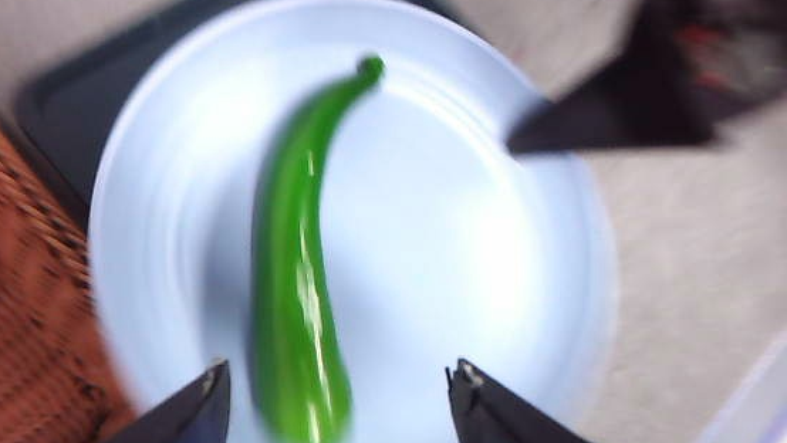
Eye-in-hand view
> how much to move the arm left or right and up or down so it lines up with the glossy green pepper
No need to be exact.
left by 1 inch; down by 2 inches
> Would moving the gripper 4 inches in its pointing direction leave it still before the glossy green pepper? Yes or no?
no
